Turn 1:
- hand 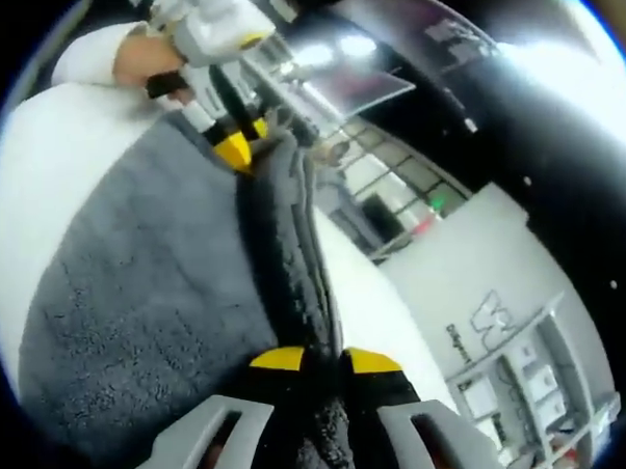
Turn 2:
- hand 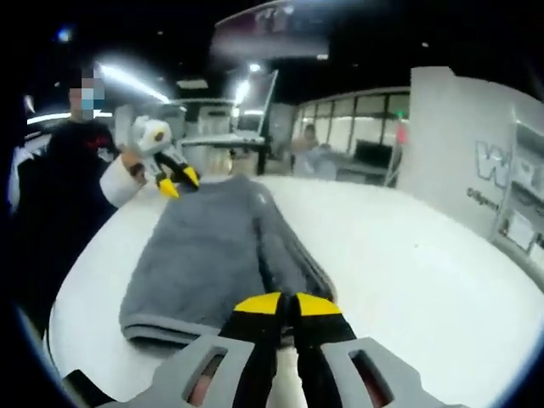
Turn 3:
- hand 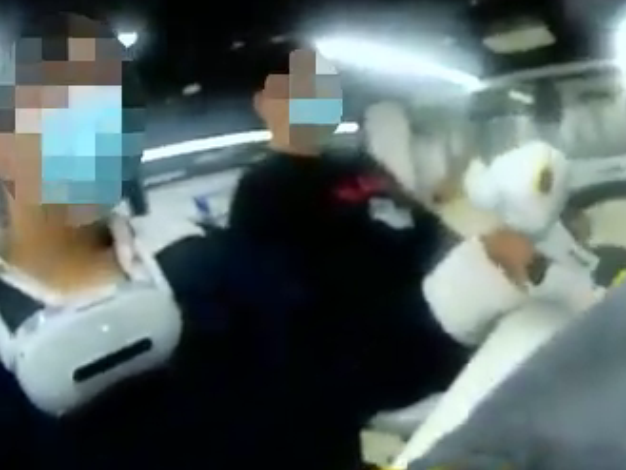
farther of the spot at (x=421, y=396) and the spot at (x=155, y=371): The spot at (x=421, y=396).
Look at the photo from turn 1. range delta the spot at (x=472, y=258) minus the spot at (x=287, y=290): 2.03 m.
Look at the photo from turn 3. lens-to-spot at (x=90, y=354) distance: 0.26 m.
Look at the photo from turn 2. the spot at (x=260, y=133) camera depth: 0.53 m.
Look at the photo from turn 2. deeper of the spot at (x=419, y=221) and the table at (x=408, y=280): The spot at (x=419, y=221).
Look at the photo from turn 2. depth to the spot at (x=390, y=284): 0.20 m.
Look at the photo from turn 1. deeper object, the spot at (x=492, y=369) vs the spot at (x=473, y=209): The spot at (x=473, y=209).
